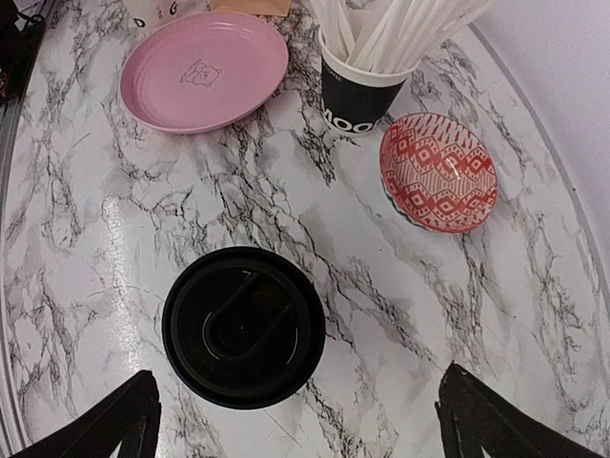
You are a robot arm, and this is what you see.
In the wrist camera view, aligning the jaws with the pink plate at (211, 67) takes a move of 4 inches to the left and 4 inches up.
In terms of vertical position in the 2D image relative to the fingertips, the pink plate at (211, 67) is further up.
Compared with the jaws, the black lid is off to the left.
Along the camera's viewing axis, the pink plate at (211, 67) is 14 inches out.
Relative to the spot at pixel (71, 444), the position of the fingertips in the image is higher.
